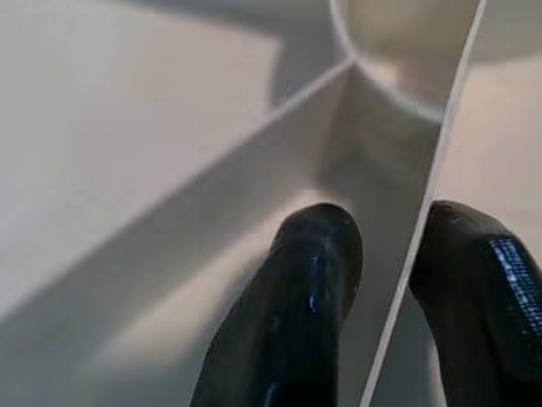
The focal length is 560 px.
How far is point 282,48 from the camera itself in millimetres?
139

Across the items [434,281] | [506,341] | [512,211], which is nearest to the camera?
[506,341]

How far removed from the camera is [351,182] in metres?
0.118

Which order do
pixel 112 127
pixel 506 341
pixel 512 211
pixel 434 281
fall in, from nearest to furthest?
pixel 506 341 → pixel 434 281 → pixel 512 211 → pixel 112 127

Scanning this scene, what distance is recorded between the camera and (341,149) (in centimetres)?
12.0

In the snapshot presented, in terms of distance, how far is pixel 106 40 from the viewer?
0.497ft

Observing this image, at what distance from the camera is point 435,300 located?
84mm

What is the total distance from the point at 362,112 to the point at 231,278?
44 millimetres

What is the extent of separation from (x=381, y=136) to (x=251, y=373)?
66 mm

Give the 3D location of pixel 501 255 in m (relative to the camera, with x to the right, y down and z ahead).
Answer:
(0.030, 0.007, 0.070)

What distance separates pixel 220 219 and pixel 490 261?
60 millimetres

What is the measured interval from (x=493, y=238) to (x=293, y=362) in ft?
0.102

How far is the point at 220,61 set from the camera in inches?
5.59

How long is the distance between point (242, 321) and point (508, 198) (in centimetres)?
7.0

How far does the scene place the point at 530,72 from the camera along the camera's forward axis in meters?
0.121

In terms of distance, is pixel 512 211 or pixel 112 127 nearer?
pixel 512 211

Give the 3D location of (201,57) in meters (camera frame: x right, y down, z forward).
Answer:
(-0.018, -0.038, 0.144)

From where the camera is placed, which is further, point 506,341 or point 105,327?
point 105,327

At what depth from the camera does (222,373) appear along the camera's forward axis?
0.068 m

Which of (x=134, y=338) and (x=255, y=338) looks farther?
(x=134, y=338)

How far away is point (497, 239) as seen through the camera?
0.235 feet

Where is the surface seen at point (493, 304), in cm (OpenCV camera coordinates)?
(2.7, 1.2, 6.6)

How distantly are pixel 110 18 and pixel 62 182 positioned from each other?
49mm
